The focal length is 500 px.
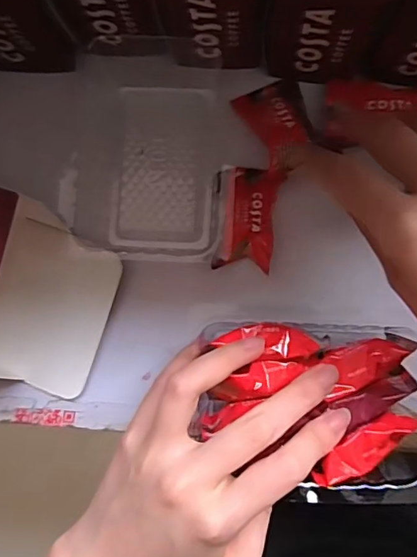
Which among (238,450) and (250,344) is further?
(250,344)

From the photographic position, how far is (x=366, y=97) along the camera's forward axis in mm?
280

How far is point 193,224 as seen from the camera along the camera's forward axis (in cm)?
28.5

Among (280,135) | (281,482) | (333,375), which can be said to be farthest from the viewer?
(280,135)

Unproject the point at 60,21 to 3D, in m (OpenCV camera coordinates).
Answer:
(-0.079, -0.138, 0.263)

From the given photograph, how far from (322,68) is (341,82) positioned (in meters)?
0.028

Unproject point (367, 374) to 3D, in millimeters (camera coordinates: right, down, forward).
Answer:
(79, 47, 248)

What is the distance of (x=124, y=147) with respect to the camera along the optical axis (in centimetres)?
28.8

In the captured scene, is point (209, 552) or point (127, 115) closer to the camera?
point (209, 552)

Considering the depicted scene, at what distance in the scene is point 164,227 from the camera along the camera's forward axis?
0.282m

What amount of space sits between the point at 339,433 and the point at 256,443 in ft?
0.149

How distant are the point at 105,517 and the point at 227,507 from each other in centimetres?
6.6

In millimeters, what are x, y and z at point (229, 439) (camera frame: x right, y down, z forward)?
(10, 71, 225)

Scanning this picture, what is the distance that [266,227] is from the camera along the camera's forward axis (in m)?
0.273

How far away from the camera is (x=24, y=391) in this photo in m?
0.296

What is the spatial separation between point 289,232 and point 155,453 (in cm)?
14.4

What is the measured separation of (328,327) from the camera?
291 millimetres

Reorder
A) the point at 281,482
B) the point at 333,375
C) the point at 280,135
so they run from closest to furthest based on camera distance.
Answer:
the point at 281,482, the point at 333,375, the point at 280,135

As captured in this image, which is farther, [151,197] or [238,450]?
[151,197]

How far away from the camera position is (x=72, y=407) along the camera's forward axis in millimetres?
295

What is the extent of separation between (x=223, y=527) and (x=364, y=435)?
7.9 cm

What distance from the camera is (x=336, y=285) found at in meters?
0.299

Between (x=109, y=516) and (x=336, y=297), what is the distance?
0.170m
